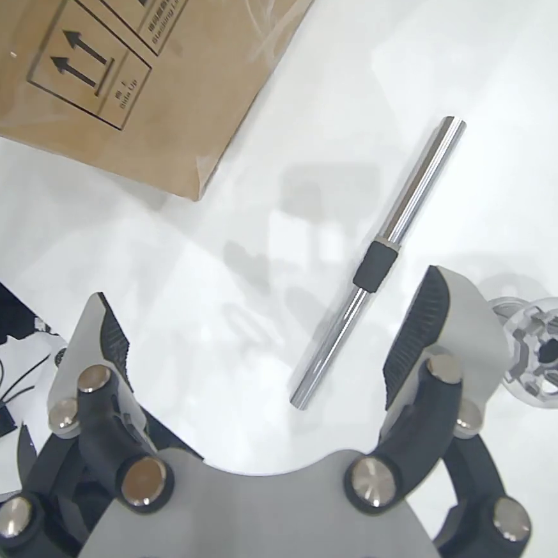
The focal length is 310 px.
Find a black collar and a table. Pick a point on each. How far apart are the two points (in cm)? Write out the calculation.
Black collar: at (377, 266), depth: about 20.4 cm
Table: at (513, 34), depth: about 18.4 cm
Difference in the image plane: about 18.2 cm
Depth difference = 20.4 - 18.4 = 2.0 cm
Distance = sqrt(difference in the image plane^2 + depth difference^2) = sqrt(18.2^2 + 2.0^2) = 18.3 cm
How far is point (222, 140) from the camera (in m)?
0.23
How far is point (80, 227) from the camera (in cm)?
29.4
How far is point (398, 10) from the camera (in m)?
0.20
